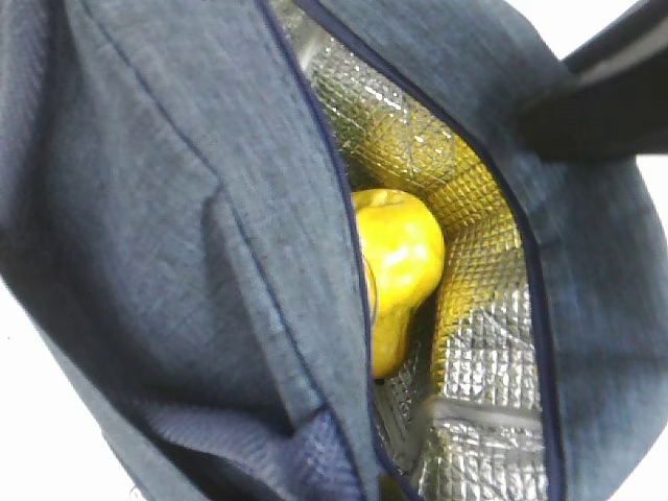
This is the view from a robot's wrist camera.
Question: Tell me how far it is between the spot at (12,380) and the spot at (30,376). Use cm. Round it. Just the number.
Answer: 1

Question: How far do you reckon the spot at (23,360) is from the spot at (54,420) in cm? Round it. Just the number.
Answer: 3

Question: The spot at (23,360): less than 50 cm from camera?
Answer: Yes

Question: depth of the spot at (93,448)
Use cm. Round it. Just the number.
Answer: 26

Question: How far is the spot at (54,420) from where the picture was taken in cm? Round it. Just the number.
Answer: 26

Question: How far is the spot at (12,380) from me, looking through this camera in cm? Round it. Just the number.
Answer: 26

